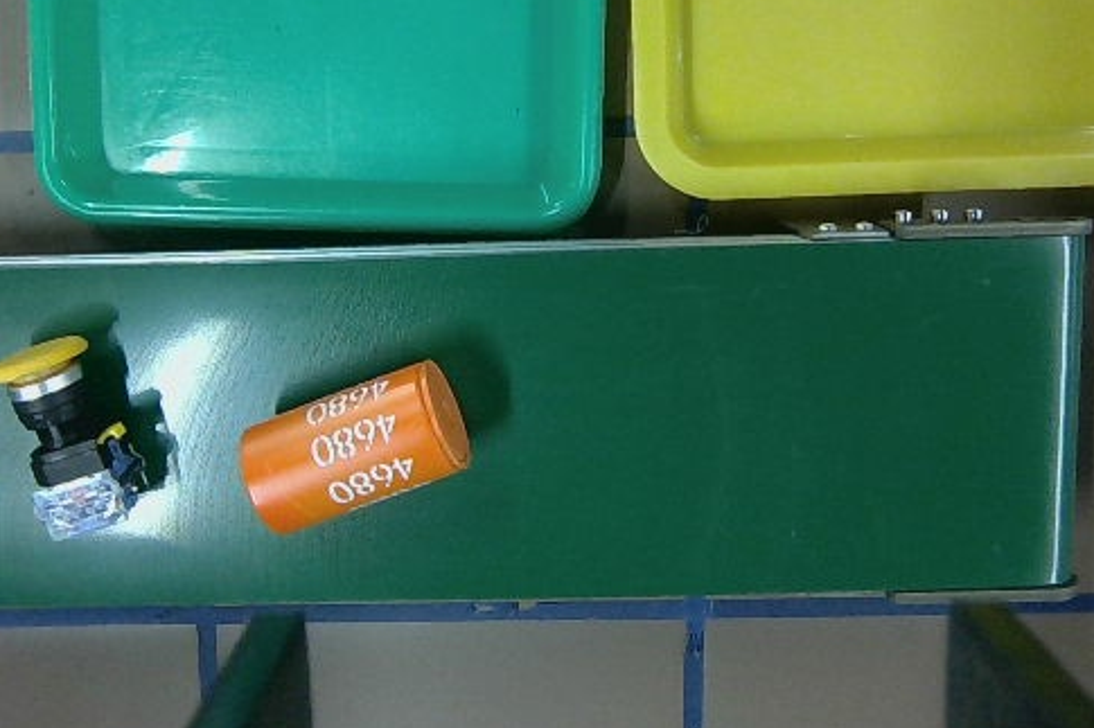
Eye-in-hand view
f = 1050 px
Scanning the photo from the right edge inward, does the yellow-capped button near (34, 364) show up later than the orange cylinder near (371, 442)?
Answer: yes
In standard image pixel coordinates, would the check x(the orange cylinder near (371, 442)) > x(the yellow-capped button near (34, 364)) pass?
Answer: yes
